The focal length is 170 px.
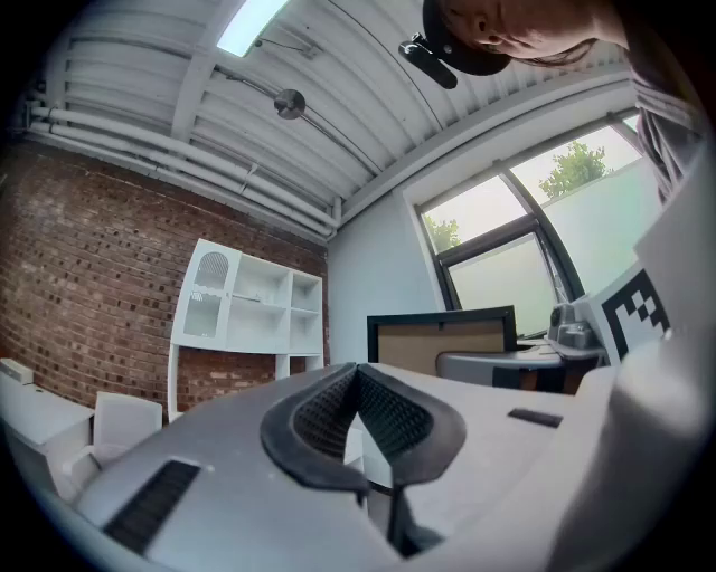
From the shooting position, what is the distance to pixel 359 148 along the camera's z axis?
130.6cm

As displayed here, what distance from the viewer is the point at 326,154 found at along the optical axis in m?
1.336

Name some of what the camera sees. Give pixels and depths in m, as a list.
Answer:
- white cubby shelf [247, 308]: 1.103 m

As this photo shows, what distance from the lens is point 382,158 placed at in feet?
4.671

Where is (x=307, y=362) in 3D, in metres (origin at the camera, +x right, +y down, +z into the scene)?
(-0.435, 0.668, 1.335)

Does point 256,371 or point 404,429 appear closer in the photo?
point 404,429

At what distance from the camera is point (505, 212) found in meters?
1.069

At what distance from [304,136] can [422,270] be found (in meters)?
1.507

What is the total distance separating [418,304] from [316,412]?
1.186 meters

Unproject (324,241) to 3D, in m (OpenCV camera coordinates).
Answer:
(-0.419, -0.548, 2.086)

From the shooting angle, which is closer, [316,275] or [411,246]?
[411,246]

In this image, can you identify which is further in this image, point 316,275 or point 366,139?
point 316,275

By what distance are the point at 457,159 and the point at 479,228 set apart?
656mm

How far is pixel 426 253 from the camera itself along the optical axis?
4.169ft

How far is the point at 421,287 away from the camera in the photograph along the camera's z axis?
3.742 ft

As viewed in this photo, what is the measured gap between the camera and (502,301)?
1.015 m

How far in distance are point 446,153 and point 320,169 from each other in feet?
4.014

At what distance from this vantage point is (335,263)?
6.399ft
